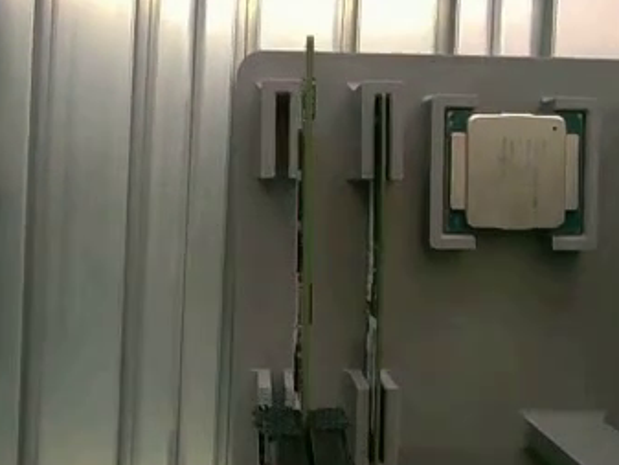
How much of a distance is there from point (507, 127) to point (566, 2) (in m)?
0.07

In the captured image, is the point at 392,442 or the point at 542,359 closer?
the point at 392,442

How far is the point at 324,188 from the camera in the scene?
0.28m

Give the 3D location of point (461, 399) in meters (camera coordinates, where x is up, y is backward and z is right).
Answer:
(-0.066, -0.293, 0.060)

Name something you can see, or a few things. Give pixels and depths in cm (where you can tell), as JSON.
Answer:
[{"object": "ram", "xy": [311, 230]}, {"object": "processor chip", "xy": [517, 171], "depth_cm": 27.5}]

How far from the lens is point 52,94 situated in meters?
0.28

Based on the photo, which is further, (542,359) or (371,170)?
(542,359)

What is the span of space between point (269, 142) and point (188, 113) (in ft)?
0.15

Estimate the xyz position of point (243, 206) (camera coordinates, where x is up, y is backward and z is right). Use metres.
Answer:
(0.010, -0.283, -0.026)

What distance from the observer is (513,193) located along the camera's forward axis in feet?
0.90

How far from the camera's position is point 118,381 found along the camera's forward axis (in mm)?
287

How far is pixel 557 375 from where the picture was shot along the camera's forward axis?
296 millimetres

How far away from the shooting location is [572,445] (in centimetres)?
26.9

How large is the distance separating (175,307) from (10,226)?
0.07 m

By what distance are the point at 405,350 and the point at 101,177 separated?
13.8cm

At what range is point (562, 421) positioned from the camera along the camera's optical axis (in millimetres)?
292

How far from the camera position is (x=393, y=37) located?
11.37 inches
